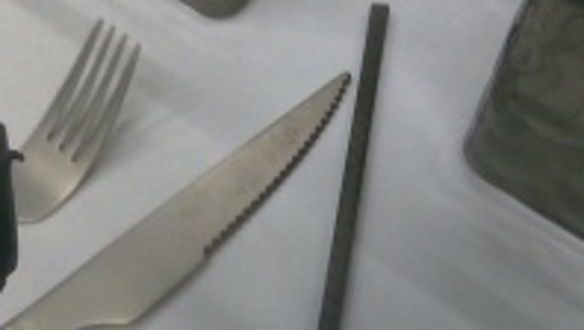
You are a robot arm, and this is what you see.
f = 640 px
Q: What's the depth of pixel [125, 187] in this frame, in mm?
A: 185 mm.
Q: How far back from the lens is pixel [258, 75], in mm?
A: 202 mm.
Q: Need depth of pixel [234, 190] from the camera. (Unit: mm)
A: 181 mm.
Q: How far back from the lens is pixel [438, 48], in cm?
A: 20.5 cm.
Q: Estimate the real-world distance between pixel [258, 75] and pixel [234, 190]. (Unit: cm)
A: 4.1 cm.
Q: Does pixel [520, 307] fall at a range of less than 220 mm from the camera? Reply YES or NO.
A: YES.
